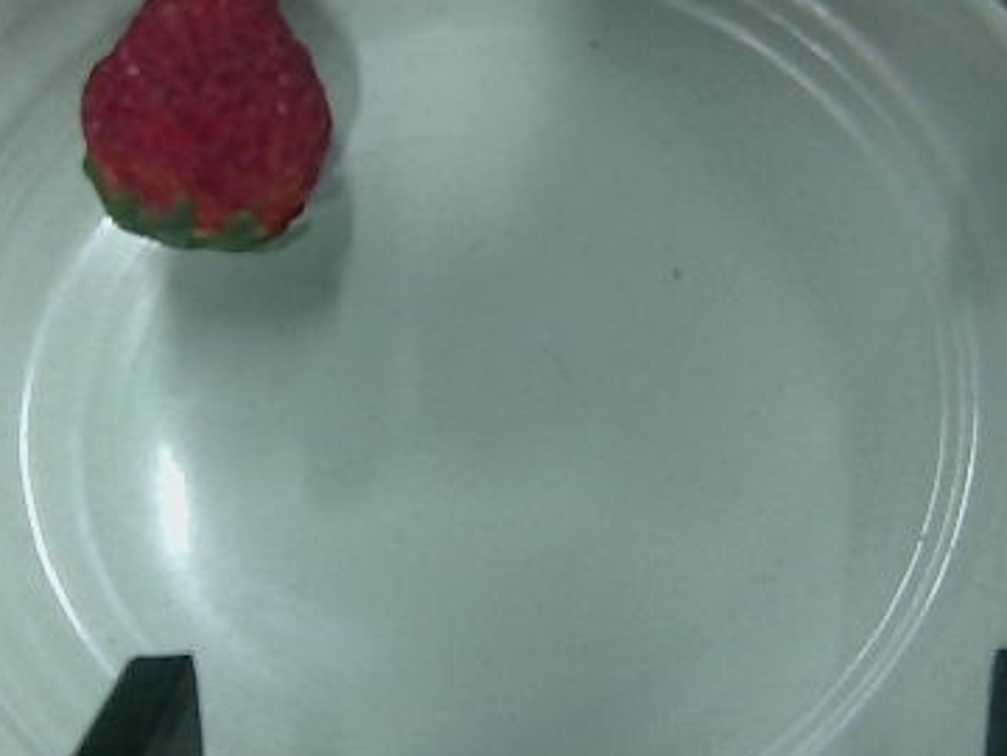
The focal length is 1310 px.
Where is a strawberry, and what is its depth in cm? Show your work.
Position in the image: (205, 116)
Opposite edges: (142, 7), (265, 243)
Size in pixels = √((265 - 142)² + (243 - 7)²) = 266 px
Physical size ≈ 3.3 cm
Distance from the camera = focal length × physical size / size in pixels = 1310 × 3.3 / 266 = 16.3 cm
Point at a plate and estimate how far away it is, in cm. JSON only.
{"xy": [597, 508], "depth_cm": 20.3}
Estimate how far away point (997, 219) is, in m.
0.18
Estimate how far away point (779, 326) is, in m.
0.19
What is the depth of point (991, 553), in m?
0.20
